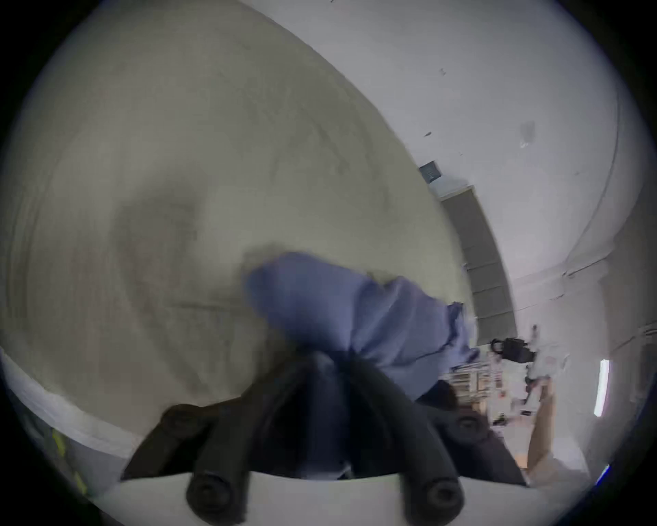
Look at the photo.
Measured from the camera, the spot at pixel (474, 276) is 100.9 centimeters away.
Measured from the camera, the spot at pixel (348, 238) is 20.3 centimeters away.
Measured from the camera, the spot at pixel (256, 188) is 13.6 centimeters away.
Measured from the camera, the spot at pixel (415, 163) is 112.5 centimeters away.
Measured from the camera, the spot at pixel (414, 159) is 113.7 centimeters away.
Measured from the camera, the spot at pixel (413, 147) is 104.7 centimeters away.
